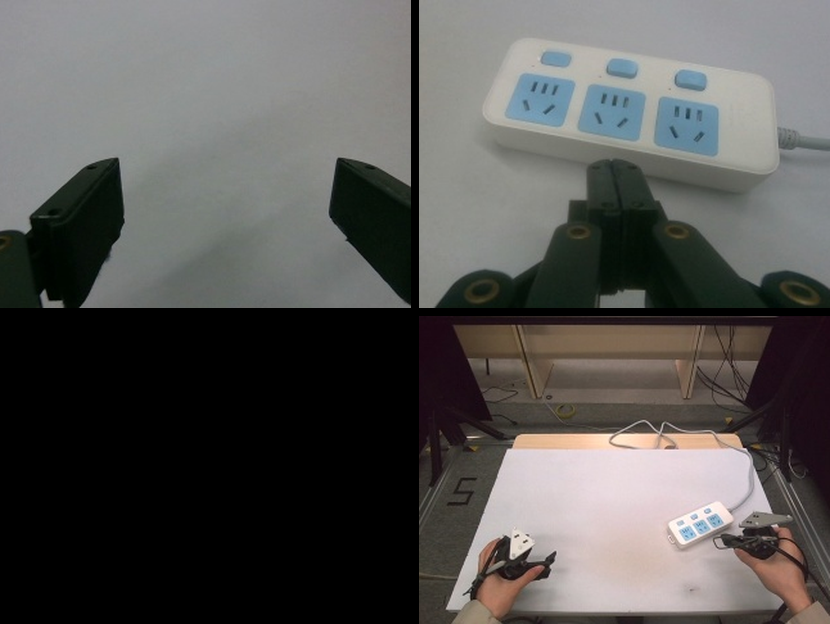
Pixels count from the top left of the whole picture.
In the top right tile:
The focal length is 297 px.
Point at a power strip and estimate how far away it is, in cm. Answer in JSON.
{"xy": [629, 113], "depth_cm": 16.8}
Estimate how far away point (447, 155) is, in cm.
18.9
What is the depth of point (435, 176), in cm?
18.3
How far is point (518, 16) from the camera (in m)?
0.246
